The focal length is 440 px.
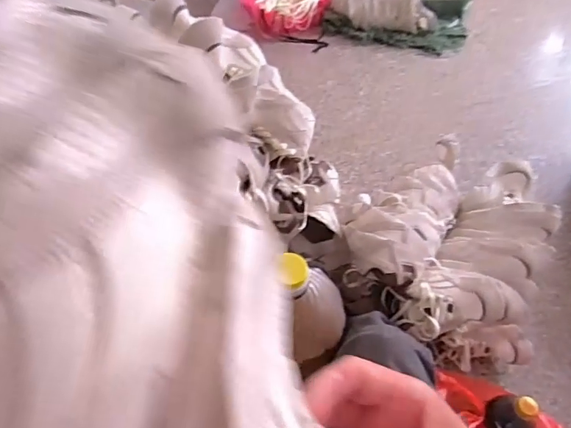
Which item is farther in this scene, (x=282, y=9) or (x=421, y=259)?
(x=282, y=9)

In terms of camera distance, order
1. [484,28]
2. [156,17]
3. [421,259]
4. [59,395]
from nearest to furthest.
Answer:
[59,395]
[156,17]
[421,259]
[484,28]

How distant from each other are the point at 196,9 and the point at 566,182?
1.692 metres

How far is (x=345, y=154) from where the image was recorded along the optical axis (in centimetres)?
136.1

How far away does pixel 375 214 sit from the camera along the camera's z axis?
2.646ft

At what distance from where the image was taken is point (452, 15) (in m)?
1.804

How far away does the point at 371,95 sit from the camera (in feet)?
5.096

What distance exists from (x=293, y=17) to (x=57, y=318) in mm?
1769

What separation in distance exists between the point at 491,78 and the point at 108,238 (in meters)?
1.736

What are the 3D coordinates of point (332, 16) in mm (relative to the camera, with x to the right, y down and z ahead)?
(186, -767, 1738)

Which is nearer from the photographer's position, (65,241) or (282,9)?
(65,241)

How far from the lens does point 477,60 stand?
1.659 m

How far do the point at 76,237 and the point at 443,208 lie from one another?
846mm

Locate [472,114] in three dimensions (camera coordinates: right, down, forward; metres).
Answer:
(0.623, -0.331, 1.466)

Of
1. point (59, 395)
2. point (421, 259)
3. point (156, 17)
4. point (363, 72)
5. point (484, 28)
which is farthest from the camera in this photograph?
point (484, 28)

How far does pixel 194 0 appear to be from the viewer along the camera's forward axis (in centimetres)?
202.2

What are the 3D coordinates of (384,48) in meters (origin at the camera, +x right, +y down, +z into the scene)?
(0.386, -0.639, 1.724)

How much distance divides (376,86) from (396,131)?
0.782ft

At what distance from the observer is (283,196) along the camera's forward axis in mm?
744

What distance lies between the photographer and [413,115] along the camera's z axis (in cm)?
148.7

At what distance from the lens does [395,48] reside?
5.656 feet

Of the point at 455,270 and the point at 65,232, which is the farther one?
the point at 455,270

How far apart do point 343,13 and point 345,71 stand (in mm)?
282
